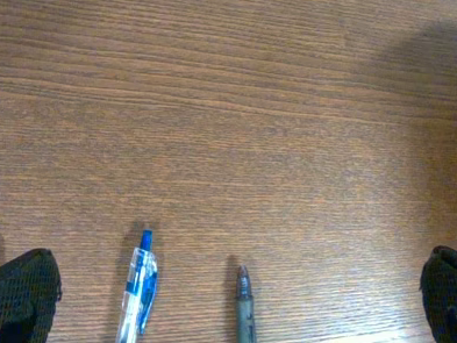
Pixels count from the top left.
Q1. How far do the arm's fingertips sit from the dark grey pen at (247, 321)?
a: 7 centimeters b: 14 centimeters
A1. b: 14 centimeters

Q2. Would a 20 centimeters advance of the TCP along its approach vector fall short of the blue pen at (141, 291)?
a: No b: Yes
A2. a: No

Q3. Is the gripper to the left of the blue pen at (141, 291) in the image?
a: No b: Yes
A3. a: No

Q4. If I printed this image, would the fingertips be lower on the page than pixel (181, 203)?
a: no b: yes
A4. b: yes

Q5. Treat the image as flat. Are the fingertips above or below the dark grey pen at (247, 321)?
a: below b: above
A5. b: above

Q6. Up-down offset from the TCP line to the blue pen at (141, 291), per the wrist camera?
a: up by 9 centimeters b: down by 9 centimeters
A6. b: down by 9 centimeters

